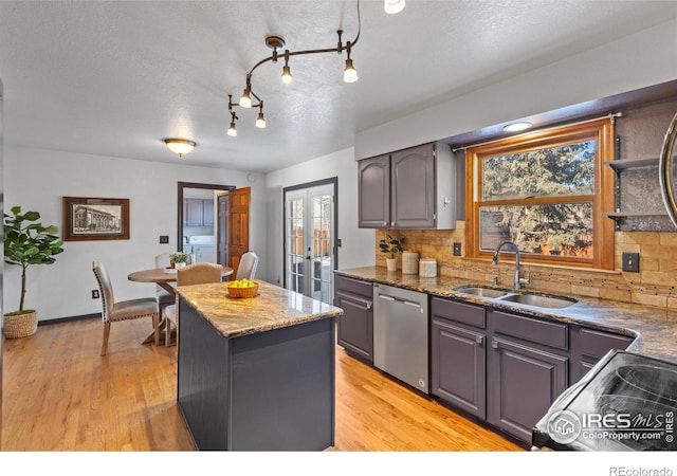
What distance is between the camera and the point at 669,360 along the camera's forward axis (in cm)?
112

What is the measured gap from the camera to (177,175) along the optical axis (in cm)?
531

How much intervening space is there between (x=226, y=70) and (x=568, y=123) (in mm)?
2327

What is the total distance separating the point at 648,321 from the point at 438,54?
6.04ft

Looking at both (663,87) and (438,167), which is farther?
(438,167)

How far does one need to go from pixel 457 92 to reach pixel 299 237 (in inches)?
137

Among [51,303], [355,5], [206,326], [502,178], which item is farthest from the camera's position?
[51,303]

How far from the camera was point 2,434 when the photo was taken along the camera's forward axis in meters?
2.11

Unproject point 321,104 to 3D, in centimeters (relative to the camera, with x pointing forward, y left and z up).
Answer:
(278, 15, 113)

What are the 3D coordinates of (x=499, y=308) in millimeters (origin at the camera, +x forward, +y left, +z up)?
(2070, -1018, -444)

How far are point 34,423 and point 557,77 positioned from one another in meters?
4.10

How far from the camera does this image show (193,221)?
7.93 meters

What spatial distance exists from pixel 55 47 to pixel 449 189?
2908mm

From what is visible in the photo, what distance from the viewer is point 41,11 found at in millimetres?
1596

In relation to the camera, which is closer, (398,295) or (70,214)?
(398,295)

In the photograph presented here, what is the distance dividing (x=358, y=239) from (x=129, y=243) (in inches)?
137

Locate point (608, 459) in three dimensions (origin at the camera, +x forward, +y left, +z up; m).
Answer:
(0.69, -0.57, -0.46)

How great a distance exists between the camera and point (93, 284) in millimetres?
4699

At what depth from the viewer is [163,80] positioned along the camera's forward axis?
2.34 meters

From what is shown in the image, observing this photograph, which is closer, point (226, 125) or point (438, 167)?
point (438, 167)

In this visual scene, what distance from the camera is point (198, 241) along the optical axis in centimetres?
787

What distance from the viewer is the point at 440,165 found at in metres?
2.86

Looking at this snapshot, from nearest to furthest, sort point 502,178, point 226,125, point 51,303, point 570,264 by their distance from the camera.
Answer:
1. point 570,264
2. point 502,178
3. point 226,125
4. point 51,303
